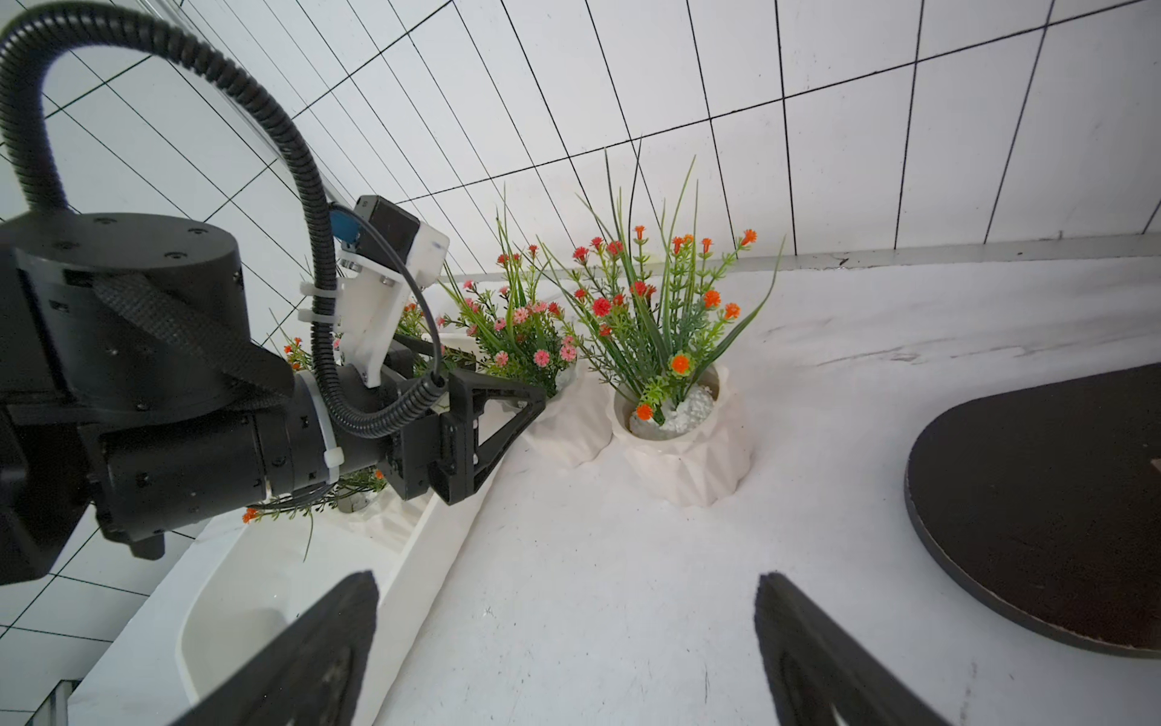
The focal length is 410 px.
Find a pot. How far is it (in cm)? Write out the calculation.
Position in the image: (691, 467)
Opposite edges: (627, 460), (747, 425)
Apparent span = √((747 − 627)² + (460 − 425)²) = 125 px
True span ≈ 8.1 cm
Distance = focal length × true span ÷ apparent span = 410 × 8.1 ÷ 125 = 26.6 cm
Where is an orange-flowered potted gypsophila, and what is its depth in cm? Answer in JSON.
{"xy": [663, 323], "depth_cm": 24.1}
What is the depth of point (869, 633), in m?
0.217
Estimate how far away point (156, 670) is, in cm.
47.4
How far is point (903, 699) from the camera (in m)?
0.061
